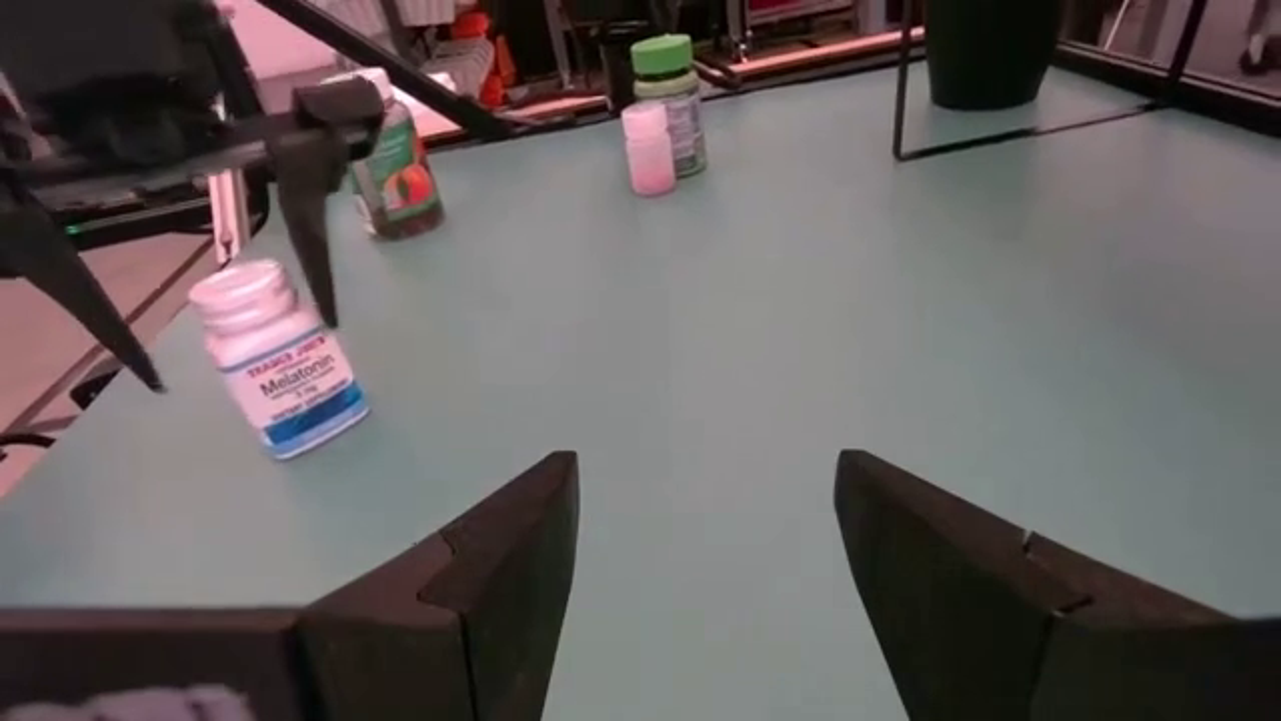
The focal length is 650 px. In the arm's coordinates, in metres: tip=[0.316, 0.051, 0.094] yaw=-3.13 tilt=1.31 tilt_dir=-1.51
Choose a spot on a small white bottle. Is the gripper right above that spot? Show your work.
Small white bottle: pixel (269, 339)
Where the gripper would land: below the image
Error right in the image ~ -0.183 m
Error up in the image ~ 0.154 m
Image right, in the arm's axes = (cos(yaw), sin(yaw)) = (cos(-3.13), sin(-3.13)) = (-1.000, -0.012)
Image up, in the arm's axes = (-sin(yaw), cos(yaw)) = (0.012, -1.000)
Move = error right * image right + error up * image up = -0.183 * (-1.000, -0.012) + 0.154 * (0.012, -1.000) = (0.185, -0.152) m
Target = tip + move = (0.316, 0.051) + (0.185, -0.152) = (0.501, -0.101) m
Length of the move = sqrt(0.185**2 + (-0.152)**2) = 0.239 m
Lined up (within 0.02 m)? 0.239 >= 0.02, so no
